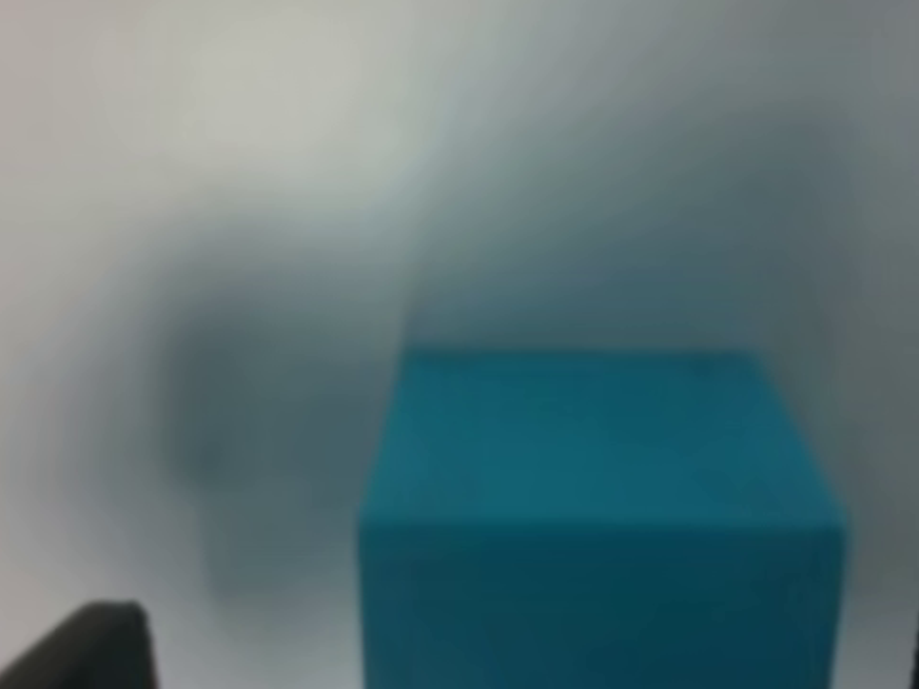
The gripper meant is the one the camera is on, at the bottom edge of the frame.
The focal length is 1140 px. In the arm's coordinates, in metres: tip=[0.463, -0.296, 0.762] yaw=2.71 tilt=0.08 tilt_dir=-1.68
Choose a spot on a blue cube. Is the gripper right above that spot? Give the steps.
Blue cube: pixel (596, 564)
Spot straight below the gripper: (522, 655)
Gap right in the picture ≈ 0.006 m
Gap up in the picture ≈ 0.020 m
Picture right, in the arm's axes = (cos(yaw), sin(yaw)) = (cos(2.71), sin(2.71)) = (-0.908, 0.418)
Picture up, in the arm's axes = (-sin(yaw), cos(yaw)) = (-0.418, -0.908)
Move = gap right * picture right + gap up * picture up = 0.006 * (-0.908, 0.418) + 0.020 * (-0.418, -0.908) = (-0.014, -0.016) m
Target = tip + move = (0.463, -0.296) + (-0.014, -0.016) = (0.449, -0.312) m
Distance to move = sqrt((-0.014)^2 + (-0.016)^2) = 0.021 m
Lined up (within 0.02 m)? 0.021 >= 0.02, so no
